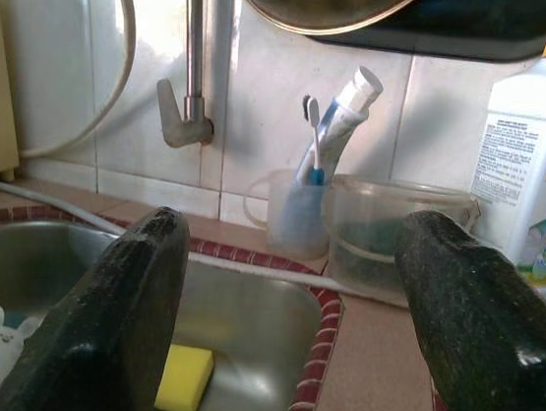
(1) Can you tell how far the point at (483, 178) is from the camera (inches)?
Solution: Roughly 12.9in
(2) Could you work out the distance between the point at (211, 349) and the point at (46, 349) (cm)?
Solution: Roughly 40.7cm
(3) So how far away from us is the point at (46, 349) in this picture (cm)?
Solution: Roughly 5.4cm
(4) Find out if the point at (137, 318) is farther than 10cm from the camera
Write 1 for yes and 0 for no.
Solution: 0
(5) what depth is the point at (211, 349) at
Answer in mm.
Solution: Roughly 435mm
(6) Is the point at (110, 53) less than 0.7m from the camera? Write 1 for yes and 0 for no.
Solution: 1
